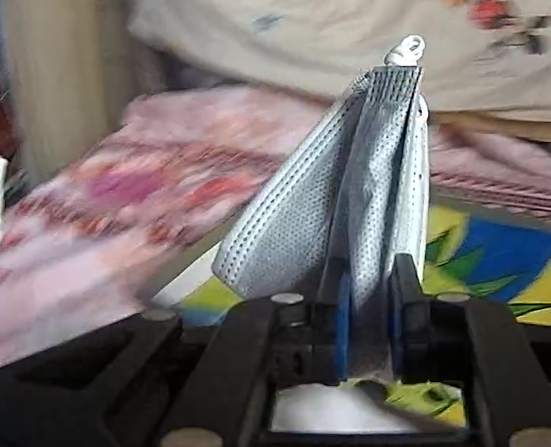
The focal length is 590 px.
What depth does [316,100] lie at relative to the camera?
2.167 ft

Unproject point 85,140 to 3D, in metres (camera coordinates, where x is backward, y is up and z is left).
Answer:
(-1.315, 0.181, 0.446)

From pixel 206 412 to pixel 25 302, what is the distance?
1.721ft

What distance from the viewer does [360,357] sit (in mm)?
125

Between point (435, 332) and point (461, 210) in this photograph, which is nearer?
point (435, 332)

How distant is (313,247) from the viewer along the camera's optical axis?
0.146 metres

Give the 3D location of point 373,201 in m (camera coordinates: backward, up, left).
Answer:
(-0.133, 0.005, -0.022)

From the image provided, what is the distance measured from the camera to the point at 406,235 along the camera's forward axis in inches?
5.28

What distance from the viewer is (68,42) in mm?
1231

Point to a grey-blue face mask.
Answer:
[352, 186]

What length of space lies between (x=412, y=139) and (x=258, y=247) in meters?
0.047

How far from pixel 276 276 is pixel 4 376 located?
83 millimetres

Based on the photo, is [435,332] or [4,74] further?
[4,74]

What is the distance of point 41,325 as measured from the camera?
49.9cm

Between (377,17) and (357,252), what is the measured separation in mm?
578

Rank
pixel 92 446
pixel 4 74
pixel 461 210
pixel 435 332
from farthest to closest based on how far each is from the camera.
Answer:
pixel 4 74 → pixel 461 210 → pixel 435 332 → pixel 92 446

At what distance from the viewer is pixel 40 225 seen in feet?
2.214

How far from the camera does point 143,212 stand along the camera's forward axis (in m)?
0.686
